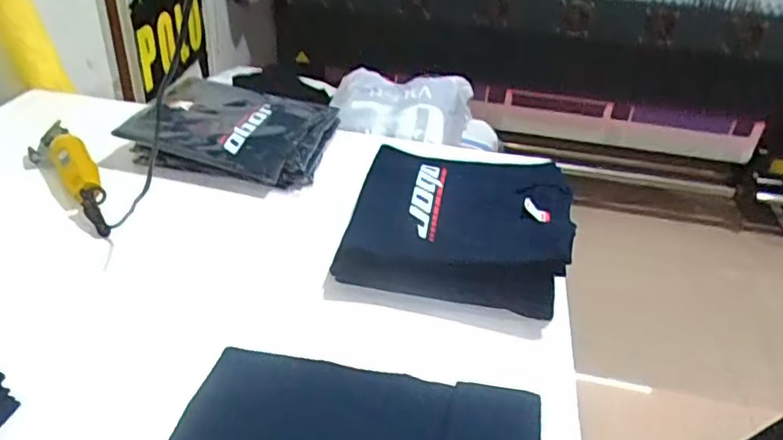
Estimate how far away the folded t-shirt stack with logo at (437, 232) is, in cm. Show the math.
Edges: (354, 206), (572, 245)
Real size parallel to the image plane ≈ 35.9 cm
Size in the image = √((572 - 354)² + (245 - 206)²) = 221 px
Focal length ≈ 600 px
Distance = focal length × real size / size in the image = 600 × 35.9 / 221 = 97.5 cm
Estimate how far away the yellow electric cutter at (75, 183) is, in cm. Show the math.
Edges: (28, 146), (110, 233)
Real size parallel to the image plane ≈ 20.8 cm
Size in the image = √((110 - 28)² + (233 - 146)²) = 120 px
Distance = focal length × real size / size in the image = 600 × 20.8 / 120 = 104.0 cm
